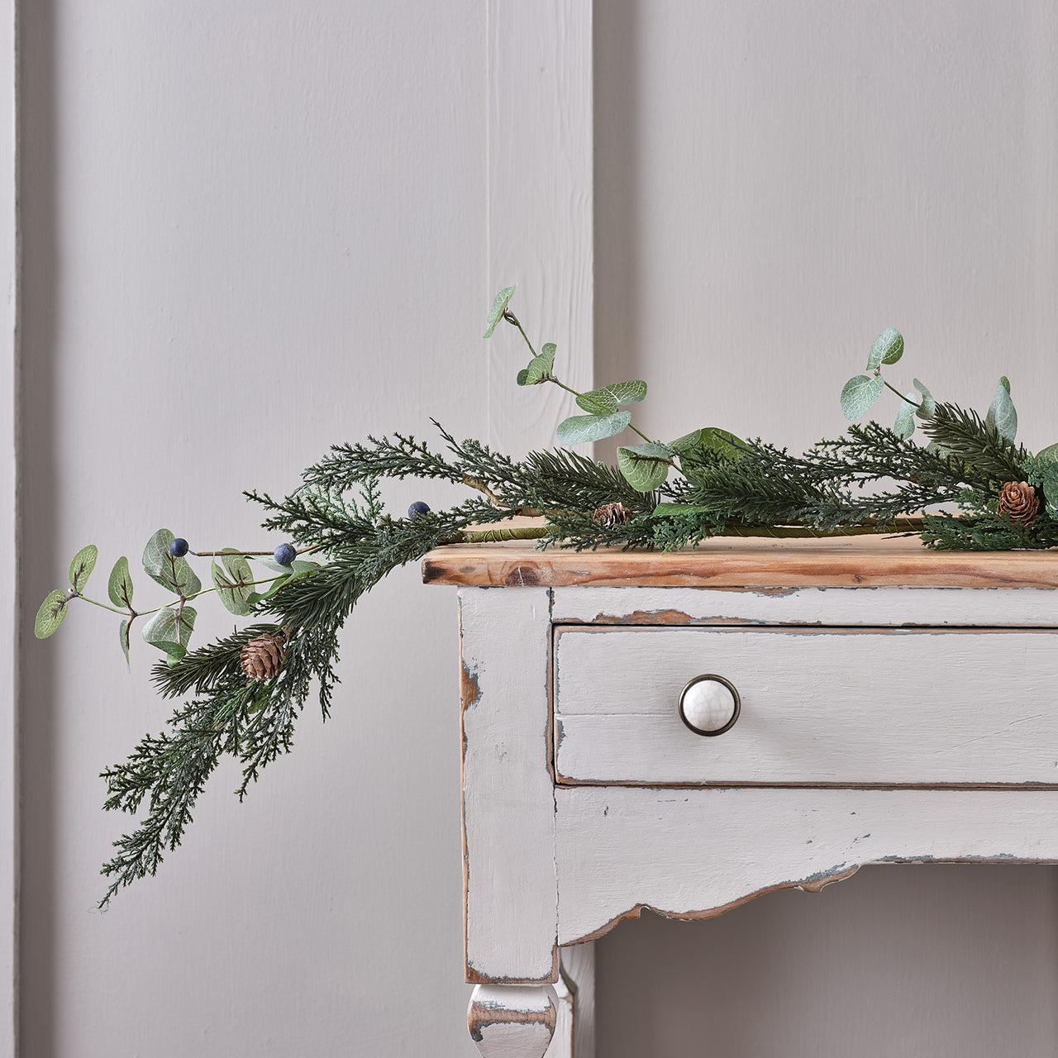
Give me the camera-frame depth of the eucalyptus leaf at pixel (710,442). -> 64.6 cm
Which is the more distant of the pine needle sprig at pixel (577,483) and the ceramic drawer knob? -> the pine needle sprig
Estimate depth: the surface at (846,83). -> 88.6 cm
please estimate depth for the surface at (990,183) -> 88.4 cm
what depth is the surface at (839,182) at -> 88.8 cm
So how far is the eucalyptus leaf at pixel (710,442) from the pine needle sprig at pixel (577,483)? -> 8.9 cm
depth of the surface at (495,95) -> 87.2 cm
